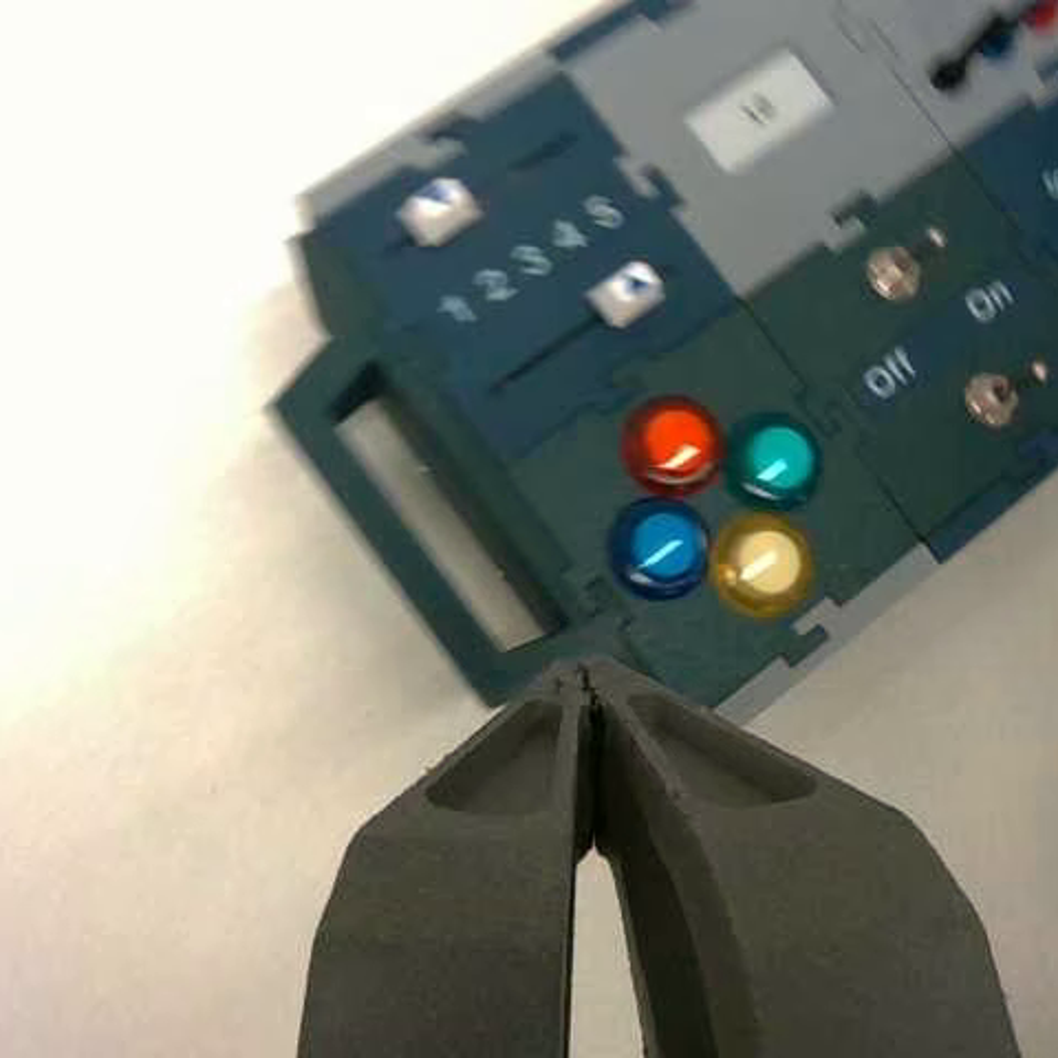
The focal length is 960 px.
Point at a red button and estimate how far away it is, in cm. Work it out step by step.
Position in the image: (673, 444)
Edge pixels: (627, 460), (717, 430)
Apparent size = √((717 - 627)² + (460 - 430)²) = 95 px
Physical size ≈ 3.0 cm
Distance = focal length · physical size / apparent size = 960 · 3.0 / 95 = 30.3 cm
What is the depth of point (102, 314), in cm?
38.2
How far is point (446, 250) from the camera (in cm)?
31.0
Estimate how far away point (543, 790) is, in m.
0.093
